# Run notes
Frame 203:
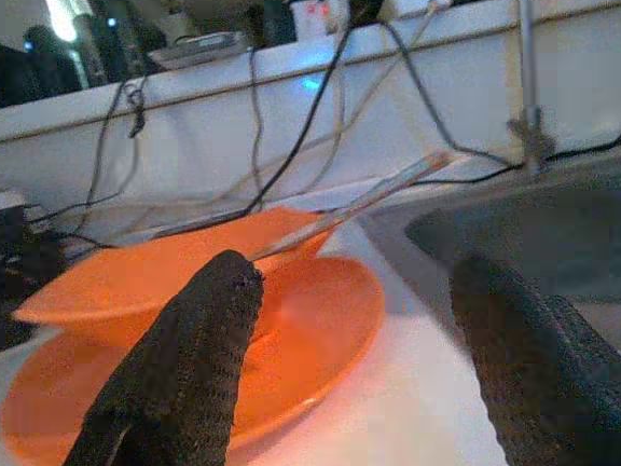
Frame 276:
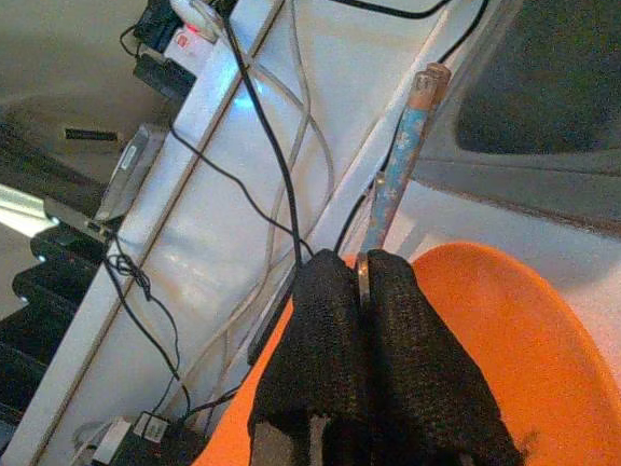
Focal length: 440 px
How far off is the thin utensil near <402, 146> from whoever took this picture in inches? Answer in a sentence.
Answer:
The distance between the camera and the thin utensil near <402, 146> comes out to 4.5 inches.
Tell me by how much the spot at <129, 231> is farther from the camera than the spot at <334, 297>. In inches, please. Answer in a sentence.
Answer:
Along the optical axis, the spot at <129, 231> lies beyond the spot at <334, 297> by 17.4 inches.
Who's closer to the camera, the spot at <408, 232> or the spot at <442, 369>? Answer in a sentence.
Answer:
Between the spot at <408, 232> and the spot at <442, 369>, the one more in the foreground is the spot at <442, 369>.
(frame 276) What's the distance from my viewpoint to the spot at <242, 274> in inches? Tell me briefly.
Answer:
The spot at <242, 274> is at a depth of 21.6 inches.
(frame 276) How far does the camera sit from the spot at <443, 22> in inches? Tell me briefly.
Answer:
The spot at <443, 22> is at a depth of 19.2 inches.
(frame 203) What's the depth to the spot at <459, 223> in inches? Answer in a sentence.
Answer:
Along the camera's viewing axis, the spot at <459, 223> is 21.8 inches out.
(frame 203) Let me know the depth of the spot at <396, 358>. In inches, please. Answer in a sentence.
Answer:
From the lens, the spot at <396, 358> is about 8.9 inches away.
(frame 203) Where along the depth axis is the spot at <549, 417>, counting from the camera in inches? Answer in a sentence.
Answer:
The picture puts the spot at <549, 417> at a depth of 2.5 inches.
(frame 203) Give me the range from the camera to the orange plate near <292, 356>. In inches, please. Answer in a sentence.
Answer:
The scene depth at the orange plate near <292, 356> is 9.4 inches.
